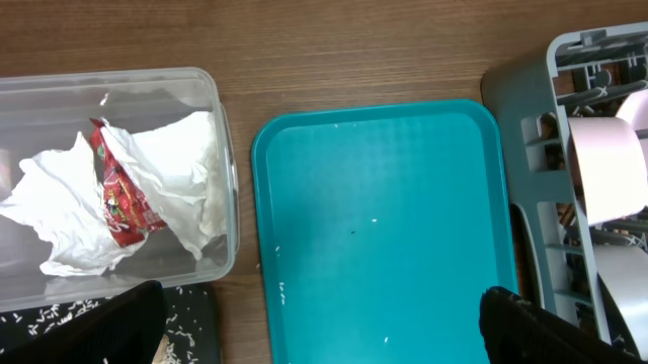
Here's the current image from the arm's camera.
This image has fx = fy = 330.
Is the teal tray at x=385, y=222 located at the right of the gripper, in this picture?

Yes

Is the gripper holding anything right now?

No, the gripper's black jaws are apart with nothing between them.

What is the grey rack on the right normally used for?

It is normally used to hold dishes while they dry.

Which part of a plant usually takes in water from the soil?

the roots

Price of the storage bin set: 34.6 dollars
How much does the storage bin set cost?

34.6 dollars

would 50 cm of forward travel leave the gripper short of the teal tray at x=385, y=222

No

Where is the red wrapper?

in the clear plastic bin

